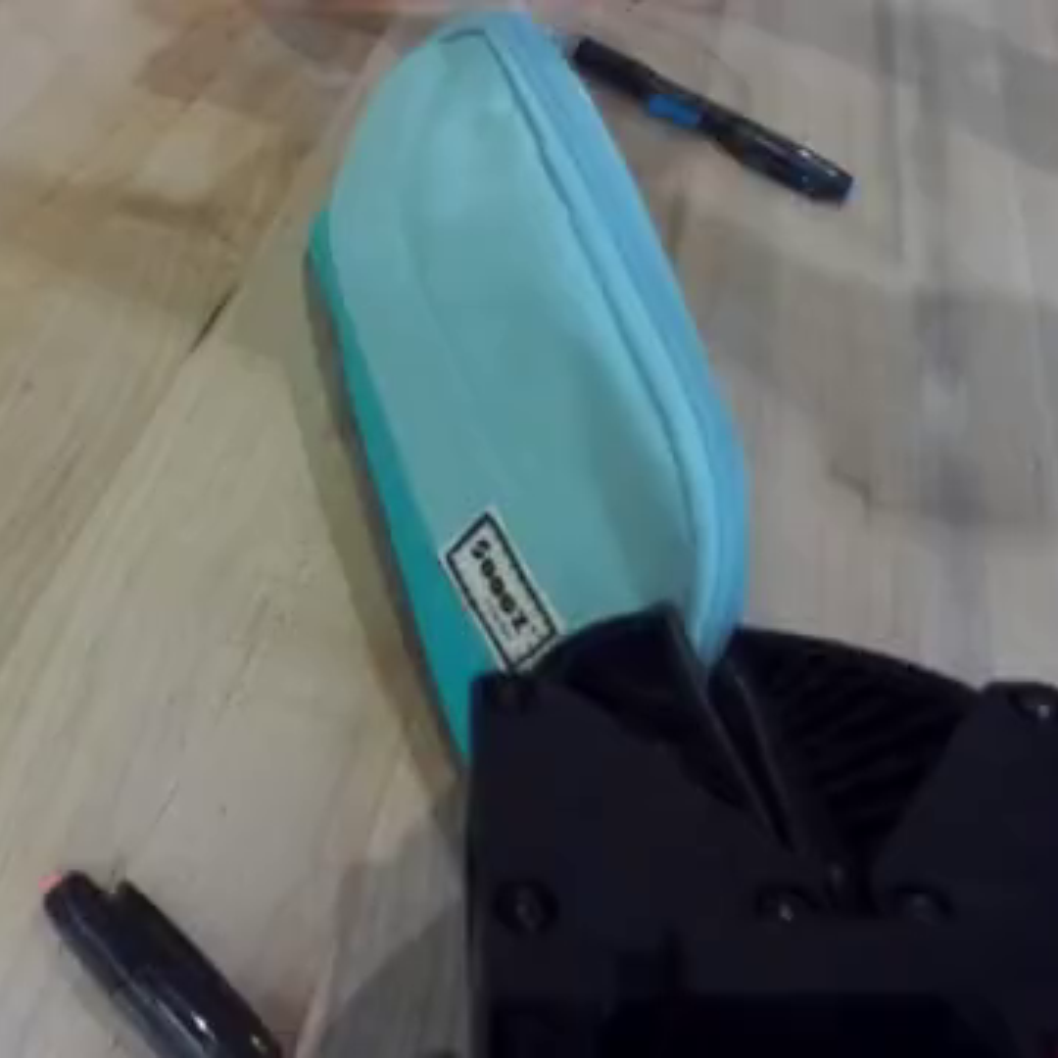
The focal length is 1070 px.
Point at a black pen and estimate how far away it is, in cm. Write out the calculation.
Pixel: (786, 160)
Endpoints: (571, 52), (849, 193)
Span in the image = sqrt((849 - 571)^2 + (193 - 52)^2) = 312 px
Actual span ≈ 13.0 cm
Depth = focal length * actual span / span in the image = 1070 * 13.0 / 312 = 44.6 cm
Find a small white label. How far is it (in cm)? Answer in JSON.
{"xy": [483, 562], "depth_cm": 23.4}
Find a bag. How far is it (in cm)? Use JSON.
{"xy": [536, 407], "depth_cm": 22.9}
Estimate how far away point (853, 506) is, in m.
0.337
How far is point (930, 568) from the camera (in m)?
0.329
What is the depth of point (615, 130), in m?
0.434
